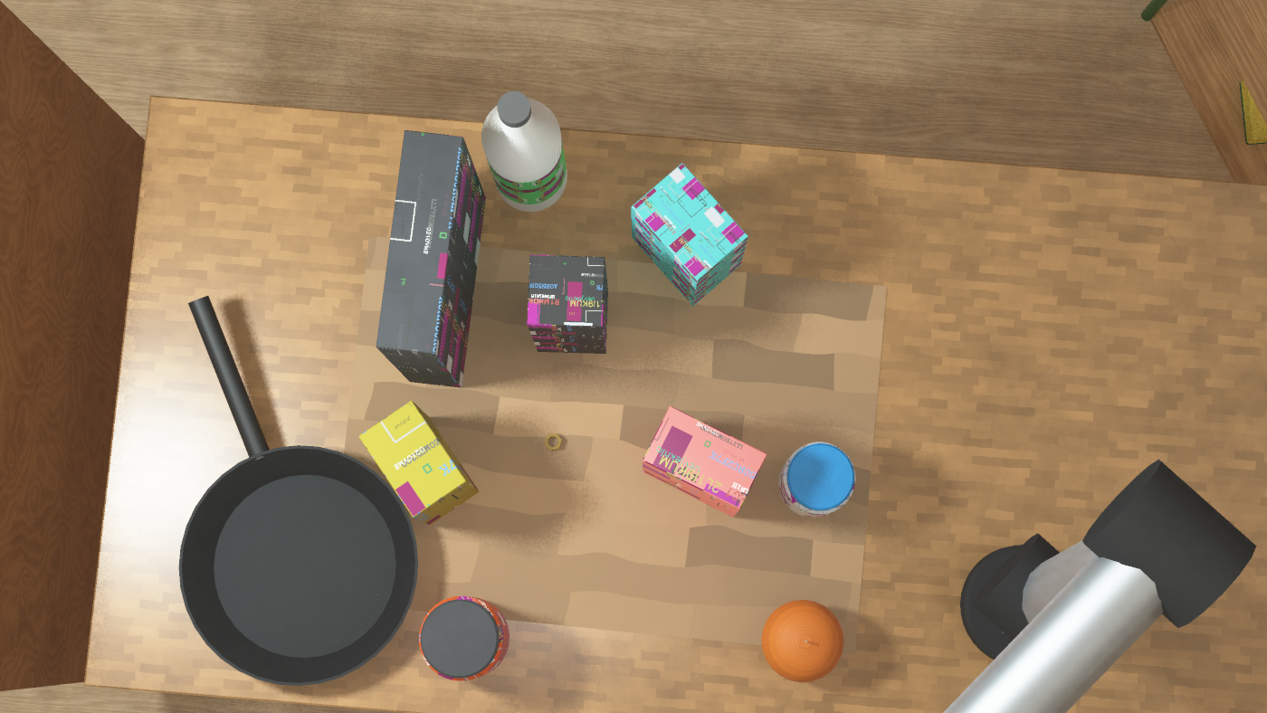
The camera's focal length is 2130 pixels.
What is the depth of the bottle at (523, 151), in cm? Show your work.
Real size ~ 7.3 cm
Endpoints: (487, 162), (561, 140)
Size in the image = sqrt((561 - 487)**2 + (162 - 140)**2) = 77 px
Distance = focal length * real size / size in the image = 2130 * 7.3 / 77 = 201.9 cm
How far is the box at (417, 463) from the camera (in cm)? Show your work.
Real size ~ 6.6 cm
Endpoints: (390, 483), (447, 444)
Size in the image = sqrt((447 - 390)**2 + (483 - 444)**2) = 69 px
Distance = focal length * real size / size in the image = 2130 * 6.6 / 69 = 203.7 cm
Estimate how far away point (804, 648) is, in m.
2.087
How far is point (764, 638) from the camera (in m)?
2.113
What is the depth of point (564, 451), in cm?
218.7
